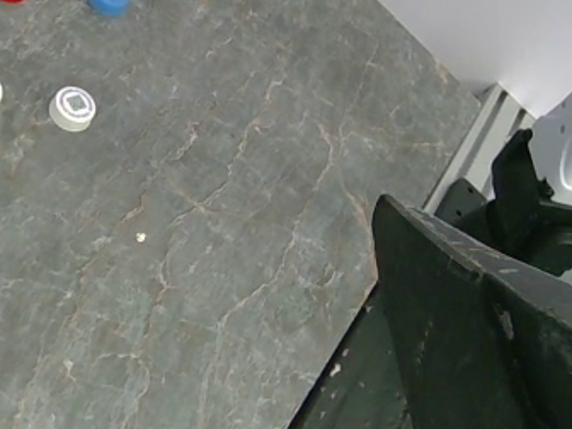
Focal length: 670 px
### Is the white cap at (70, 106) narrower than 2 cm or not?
No

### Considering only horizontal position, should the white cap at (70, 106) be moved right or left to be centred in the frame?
Right

